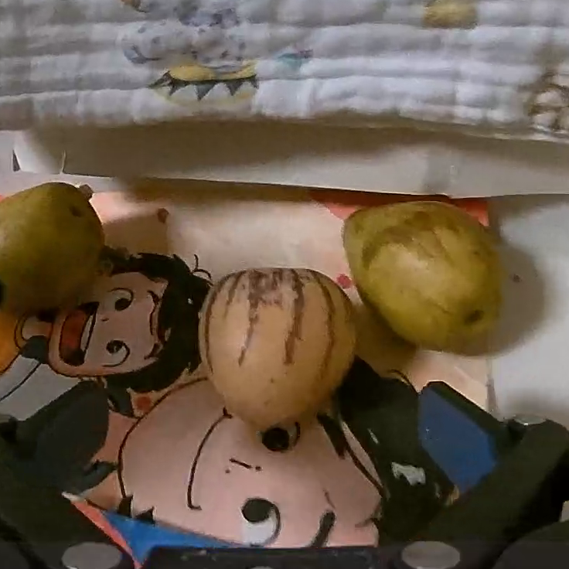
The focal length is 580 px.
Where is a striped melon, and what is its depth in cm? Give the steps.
Position in the image: (277, 343)
Endpoints: (277, 267), (277, 427)
Size in pixels = 427 − 267 = 160 px
True size ≈ 5.2 cm
Distance from the camera = focal length × true size ÷ size in pixels = 580 × 5.2 ÷ 160 = 18.9 cm
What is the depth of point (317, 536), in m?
0.17
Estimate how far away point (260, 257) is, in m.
0.26
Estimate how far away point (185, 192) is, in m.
0.28
